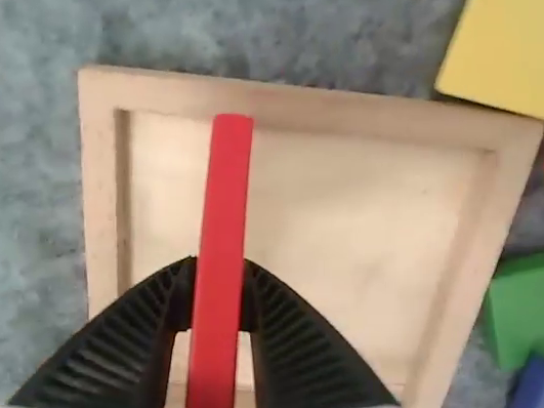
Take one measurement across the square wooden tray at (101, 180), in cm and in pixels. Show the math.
Real size ≈ 12.7 cm
Edge pixels: (80, 138), (489, 280)
Size in the image = √((489 - 80)² + (280 - 138)²) = 433 px
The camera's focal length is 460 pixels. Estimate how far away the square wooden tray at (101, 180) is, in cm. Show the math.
Depth = focal length × real size / size in the image = 460 × 12.7 / 433 = 13.5 cm
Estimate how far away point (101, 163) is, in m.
0.136
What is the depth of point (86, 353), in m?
0.089
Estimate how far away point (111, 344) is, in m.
0.091
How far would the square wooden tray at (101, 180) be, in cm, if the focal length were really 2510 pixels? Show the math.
Depth = focal length × real size / size in the image = 2510 × 12.7 / 433 = 73.6 cm
